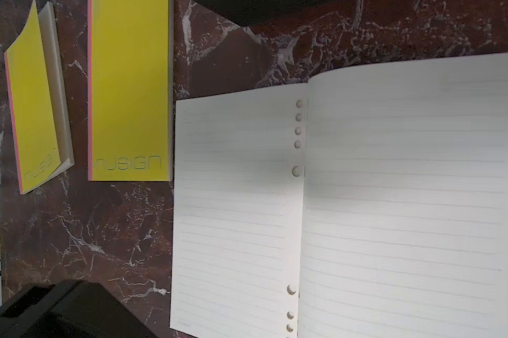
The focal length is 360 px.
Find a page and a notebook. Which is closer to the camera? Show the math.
Page: at (426, 143), depth ~ 22.3 cm
Notebook: at (43, 145), depth ~ 49.0 cm
Compare the depths: 22.3 < 49.0
Closer to the camera: page
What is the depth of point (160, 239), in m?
0.369
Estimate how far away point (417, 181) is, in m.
0.227
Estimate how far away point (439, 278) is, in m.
0.222
